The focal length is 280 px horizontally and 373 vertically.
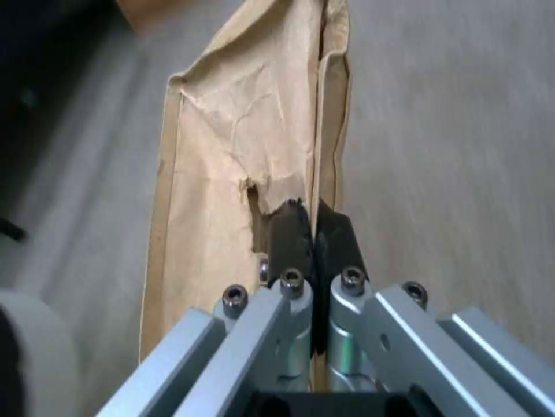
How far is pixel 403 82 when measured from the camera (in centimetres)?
49.2

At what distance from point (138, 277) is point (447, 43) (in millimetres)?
648

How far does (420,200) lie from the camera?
1.277 feet

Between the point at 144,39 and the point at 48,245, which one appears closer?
the point at 48,245

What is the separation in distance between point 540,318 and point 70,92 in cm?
141.4

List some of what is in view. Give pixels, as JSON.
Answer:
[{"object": "paper", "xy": [231, 174]}]

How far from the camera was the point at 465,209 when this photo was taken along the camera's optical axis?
14.25 inches

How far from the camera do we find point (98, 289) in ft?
1.824

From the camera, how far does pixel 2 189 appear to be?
0.933 meters

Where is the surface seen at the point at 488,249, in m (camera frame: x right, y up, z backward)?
(0.251, -0.036, -0.333)

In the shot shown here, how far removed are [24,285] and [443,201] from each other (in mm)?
878

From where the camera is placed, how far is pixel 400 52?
1.719ft

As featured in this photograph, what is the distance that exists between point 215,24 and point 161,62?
0.201 metres

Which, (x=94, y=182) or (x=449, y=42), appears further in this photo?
(x=94, y=182)

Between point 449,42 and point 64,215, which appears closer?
point 449,42

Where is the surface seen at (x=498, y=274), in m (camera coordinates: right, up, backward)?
(0.251, -0.056, -0.319)

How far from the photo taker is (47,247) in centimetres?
68.9

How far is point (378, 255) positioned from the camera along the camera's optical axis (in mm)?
377
